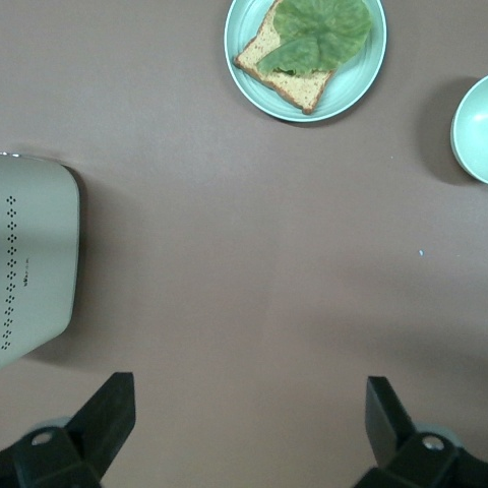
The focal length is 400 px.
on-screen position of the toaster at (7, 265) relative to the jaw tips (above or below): Above.
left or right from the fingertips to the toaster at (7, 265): Left.
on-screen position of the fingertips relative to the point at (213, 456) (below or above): Above.
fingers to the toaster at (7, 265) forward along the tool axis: 24.6 centimetres.
